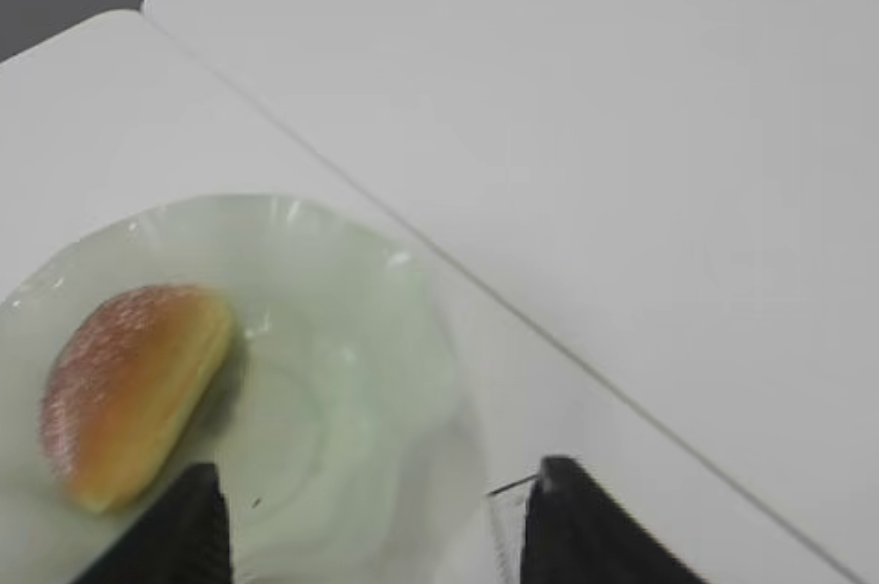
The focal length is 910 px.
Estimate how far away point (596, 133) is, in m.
0.51
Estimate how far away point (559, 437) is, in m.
0.39
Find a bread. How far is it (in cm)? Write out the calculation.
Position in the image: (130, 376)
Endpoints: (65, 487), (182, 288)
Apparent size = √((182 − 65)² + (487 − 288)²) = 231 px
Physical size ≈ 9.8 cm
Distance = focal length × physical size / apparent size = 910 × 9.8 / 231 = 38.6 cm
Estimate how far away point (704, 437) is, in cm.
38.3
